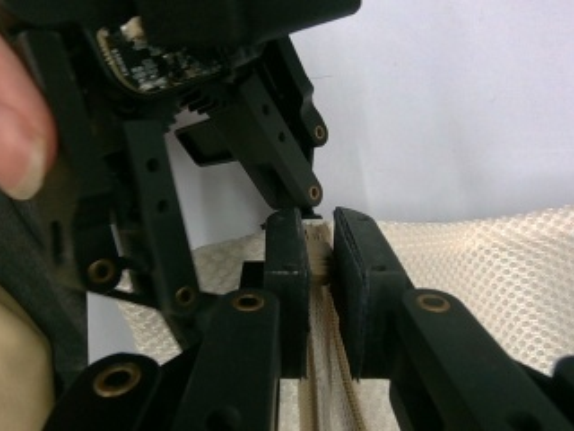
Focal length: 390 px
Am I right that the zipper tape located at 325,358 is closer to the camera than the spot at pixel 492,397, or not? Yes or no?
no
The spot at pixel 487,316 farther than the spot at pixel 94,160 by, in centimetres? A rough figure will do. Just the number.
7
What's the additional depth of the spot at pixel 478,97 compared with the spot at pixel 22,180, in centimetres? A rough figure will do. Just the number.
12
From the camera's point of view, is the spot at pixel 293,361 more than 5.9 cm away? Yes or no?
yes
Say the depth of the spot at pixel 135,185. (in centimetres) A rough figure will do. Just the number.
10
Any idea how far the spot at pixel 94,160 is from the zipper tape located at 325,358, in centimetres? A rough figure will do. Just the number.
7
